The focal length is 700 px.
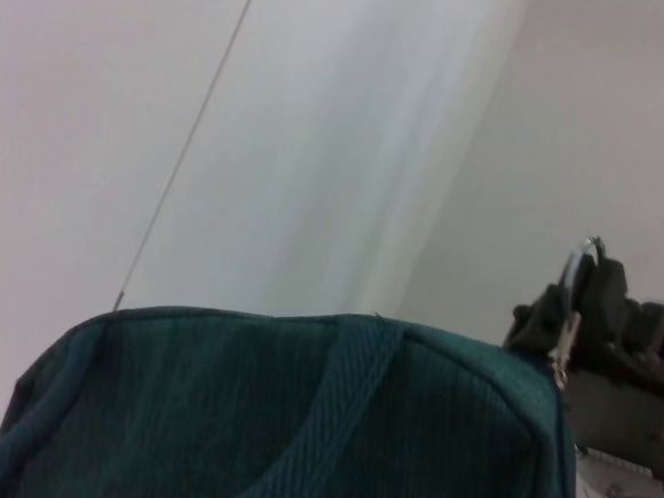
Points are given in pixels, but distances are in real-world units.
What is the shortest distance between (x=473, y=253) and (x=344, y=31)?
84.7cm

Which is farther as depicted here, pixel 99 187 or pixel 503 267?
pixel 503 267

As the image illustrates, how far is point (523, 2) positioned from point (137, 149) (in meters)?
1.151

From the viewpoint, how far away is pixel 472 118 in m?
1.465

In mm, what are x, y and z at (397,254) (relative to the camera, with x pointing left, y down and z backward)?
(-128, 11, -1358)

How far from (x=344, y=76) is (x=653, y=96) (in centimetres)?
96.2

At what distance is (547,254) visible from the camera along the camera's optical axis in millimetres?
1515

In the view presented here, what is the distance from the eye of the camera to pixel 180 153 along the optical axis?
0.597 meters

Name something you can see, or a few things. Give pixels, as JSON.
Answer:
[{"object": "strap", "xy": [339, 403]}]

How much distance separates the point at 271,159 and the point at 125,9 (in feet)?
0.944

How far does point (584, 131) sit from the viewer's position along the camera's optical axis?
152.6 cm

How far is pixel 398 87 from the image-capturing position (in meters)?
1.003

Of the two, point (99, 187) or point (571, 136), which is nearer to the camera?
point (99, 187)

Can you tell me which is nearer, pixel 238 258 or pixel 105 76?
pixel 105 76

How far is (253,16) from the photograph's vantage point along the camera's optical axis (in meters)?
0.615

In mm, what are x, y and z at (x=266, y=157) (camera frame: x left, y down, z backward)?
(69, -96, -734)

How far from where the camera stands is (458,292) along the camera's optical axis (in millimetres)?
1524

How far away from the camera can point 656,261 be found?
1.490 metres
